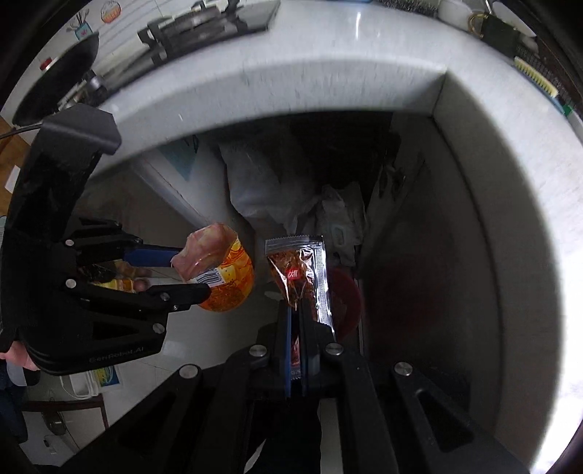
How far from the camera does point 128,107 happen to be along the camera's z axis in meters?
0.122

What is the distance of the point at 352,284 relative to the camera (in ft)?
1.869

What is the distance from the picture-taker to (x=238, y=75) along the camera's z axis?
0.115 meters

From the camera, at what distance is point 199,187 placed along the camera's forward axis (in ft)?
1.282

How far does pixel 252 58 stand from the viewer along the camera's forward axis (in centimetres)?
10.8

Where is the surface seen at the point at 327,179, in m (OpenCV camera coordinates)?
(0.086, -0.164, 0.515)

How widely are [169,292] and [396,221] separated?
0.913ft

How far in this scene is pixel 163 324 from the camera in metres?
0.110

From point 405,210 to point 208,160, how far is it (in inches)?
15.37

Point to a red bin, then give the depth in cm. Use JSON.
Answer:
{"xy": [346, 292], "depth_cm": 61.9}

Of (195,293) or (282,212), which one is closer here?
(195,293)

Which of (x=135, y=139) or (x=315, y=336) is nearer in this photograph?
(x=315, y=336)

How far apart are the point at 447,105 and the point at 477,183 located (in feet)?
0.205

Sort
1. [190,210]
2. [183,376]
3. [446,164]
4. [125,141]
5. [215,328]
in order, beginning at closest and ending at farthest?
[183,376] → [446,164] → [125,141] → [190,210] → [215,328]

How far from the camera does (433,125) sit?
0.131 meters

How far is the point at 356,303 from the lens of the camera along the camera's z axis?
0.565 m

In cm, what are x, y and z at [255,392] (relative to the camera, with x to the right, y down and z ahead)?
(-1.3, 5.1, 6.5)

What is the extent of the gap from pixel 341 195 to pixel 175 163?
36.8 centimetres
